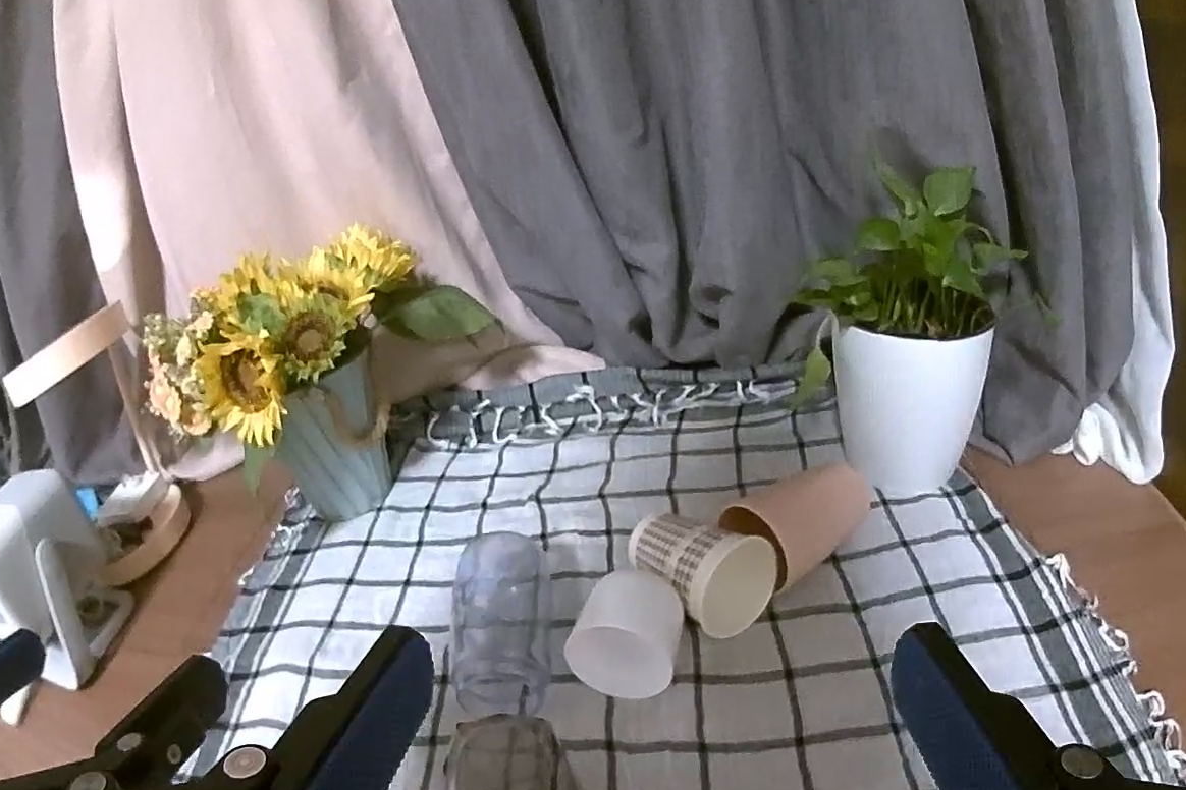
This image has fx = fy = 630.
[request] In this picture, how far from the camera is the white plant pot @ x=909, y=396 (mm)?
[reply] 456 millimeters
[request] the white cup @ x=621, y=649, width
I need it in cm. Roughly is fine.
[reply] 6 centimeters
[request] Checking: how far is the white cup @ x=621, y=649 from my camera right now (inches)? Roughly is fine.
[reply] 14 inches
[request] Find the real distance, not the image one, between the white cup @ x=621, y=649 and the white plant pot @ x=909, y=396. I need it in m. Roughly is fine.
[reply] 0.29 meters
